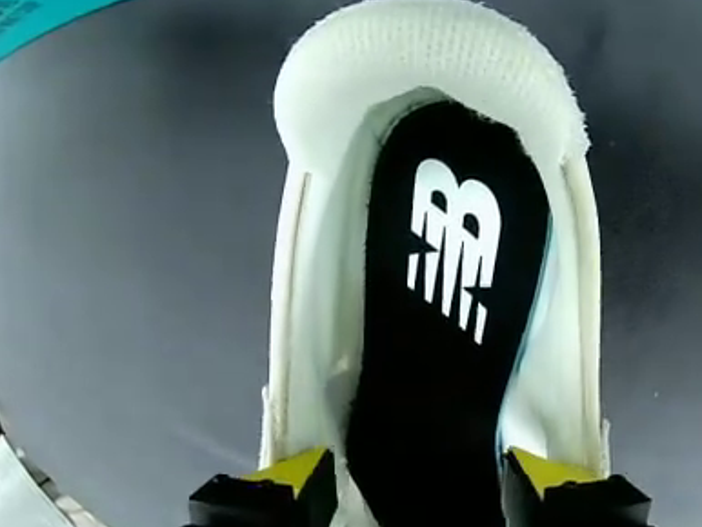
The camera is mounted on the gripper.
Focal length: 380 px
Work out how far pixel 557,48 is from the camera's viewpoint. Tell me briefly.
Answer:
Looking through the camera, pixel 557,48 is about 124mm away.
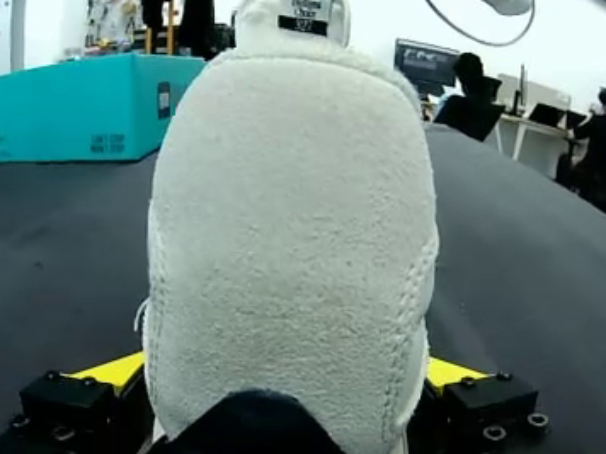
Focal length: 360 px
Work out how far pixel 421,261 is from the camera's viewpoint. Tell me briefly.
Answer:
Looking through the camera, pixel 421,261 is about 66mm away.
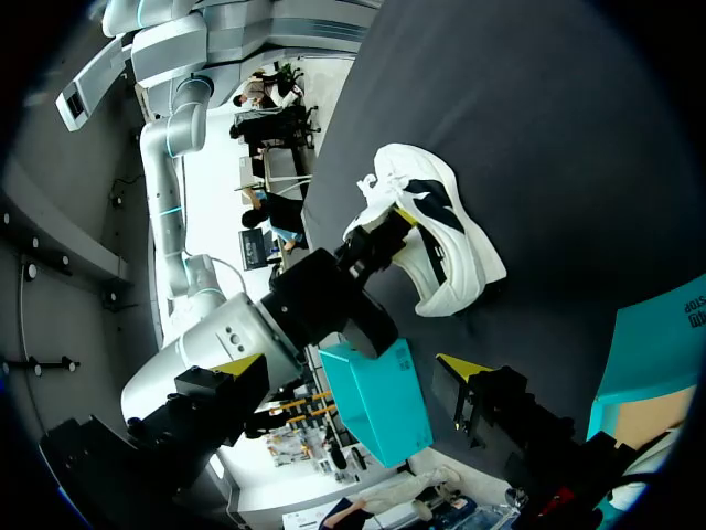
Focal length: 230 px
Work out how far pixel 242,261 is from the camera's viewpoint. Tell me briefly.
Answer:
Looking through the camera, pixel 242,261 is about 3067mm away.
